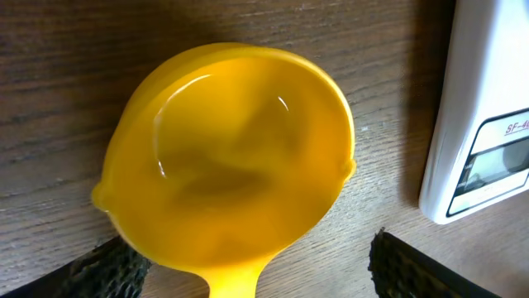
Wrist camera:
How far ahead along the tool axis is the yellow scoop from the TCP? Answer: 0.013 m
Robot, how far up or down in your own frame do you need to shift to line up with the yellow scoop? Answer: up by 0.025 m
The scale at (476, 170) — left of the gripper or not? Answer: nope
0.1 m forward along the gripper axis — would that still leave it short of the scale? Answer: nope
Quick one: in the hand's frame, is the scale up or down from the tool line, and how far? Answer: up by 0.006 m
Measure the sideways offset of the yellow scoop from the jaws. Answer: left by 0.011 m
